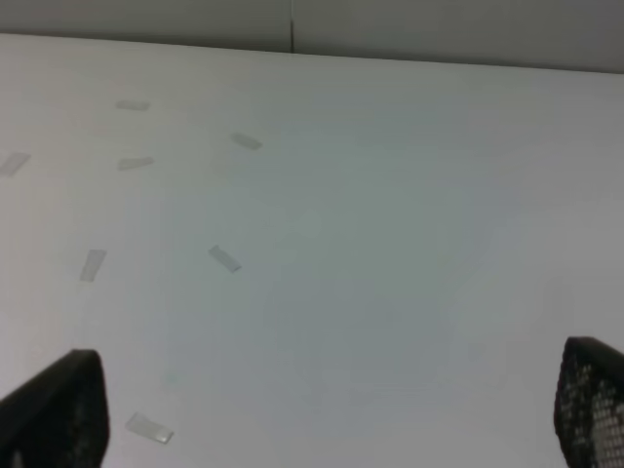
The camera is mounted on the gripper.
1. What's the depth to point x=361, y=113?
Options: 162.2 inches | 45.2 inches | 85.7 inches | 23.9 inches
23.9 inches
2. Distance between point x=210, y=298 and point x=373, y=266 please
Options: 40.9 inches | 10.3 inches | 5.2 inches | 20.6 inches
5.2 inches
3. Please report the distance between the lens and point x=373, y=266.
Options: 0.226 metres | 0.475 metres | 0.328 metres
0.475 metres
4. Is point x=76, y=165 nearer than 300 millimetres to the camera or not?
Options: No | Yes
No
